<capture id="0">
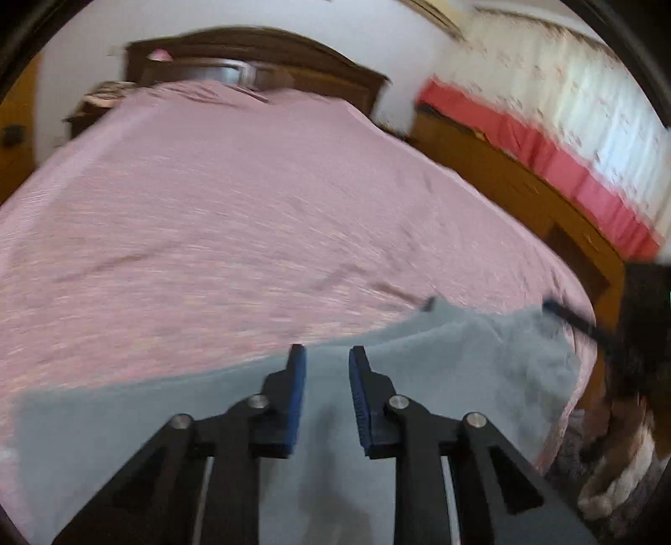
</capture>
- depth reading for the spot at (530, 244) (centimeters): 59.2
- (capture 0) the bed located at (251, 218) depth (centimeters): 27.8
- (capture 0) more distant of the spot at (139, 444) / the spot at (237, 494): spot at (139, 444)
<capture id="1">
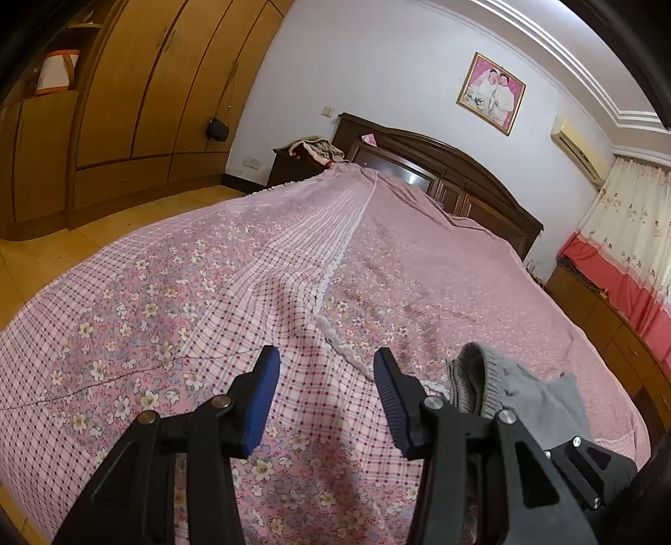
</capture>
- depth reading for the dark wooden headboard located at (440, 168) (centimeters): 184.6
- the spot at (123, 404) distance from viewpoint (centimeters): 9.3
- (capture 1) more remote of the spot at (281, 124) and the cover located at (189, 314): spot at (281, 124)
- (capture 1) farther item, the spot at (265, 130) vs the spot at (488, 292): spot at (265, 130)
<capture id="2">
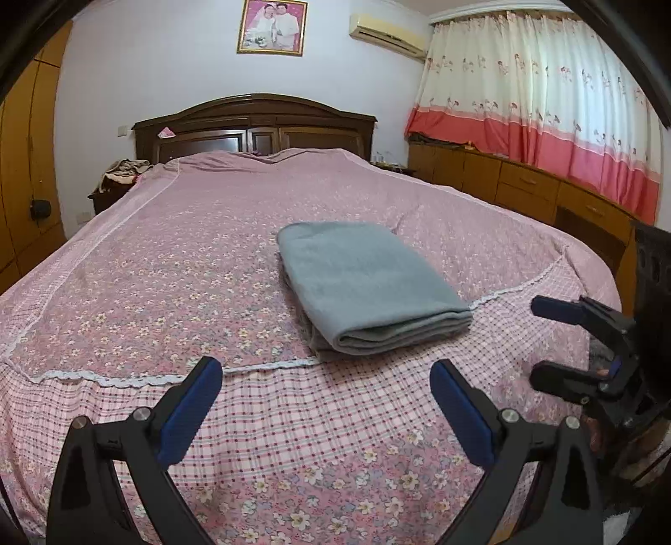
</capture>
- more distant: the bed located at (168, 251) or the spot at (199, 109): spot at (199, 109)
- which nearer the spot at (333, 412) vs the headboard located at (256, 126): spot at (333, 412)
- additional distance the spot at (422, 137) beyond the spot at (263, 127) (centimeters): 39.0
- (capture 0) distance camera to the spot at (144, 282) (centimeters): 17.4
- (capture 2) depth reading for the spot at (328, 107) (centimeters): 187.7
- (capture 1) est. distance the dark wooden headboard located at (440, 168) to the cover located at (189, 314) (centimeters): 224.2
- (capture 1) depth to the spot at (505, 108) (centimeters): 146.3
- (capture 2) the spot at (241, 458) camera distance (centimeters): 11.7
